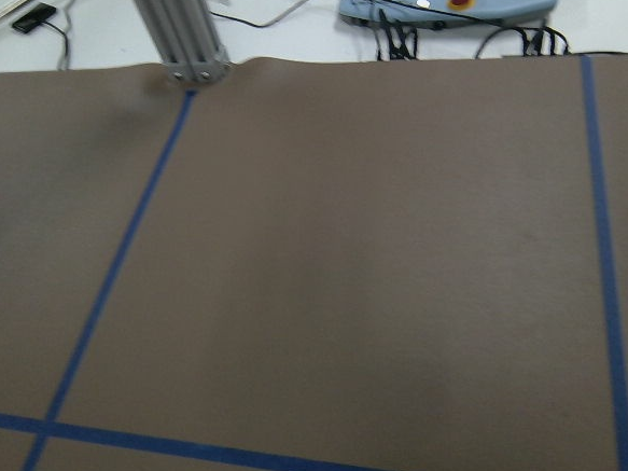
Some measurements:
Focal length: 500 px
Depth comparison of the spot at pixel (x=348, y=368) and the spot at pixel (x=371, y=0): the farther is the spot at pixel (x=371, y=0).
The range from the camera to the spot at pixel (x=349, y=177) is forty-three centimetres.
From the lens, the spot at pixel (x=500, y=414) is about thirty-two centimetres away.
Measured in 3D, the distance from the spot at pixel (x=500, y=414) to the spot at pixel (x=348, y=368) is ten centimetres.
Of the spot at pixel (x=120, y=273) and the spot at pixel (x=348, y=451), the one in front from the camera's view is the spot at pixel (x=348, y=451).
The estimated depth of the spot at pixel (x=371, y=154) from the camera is forty-three centimetres.
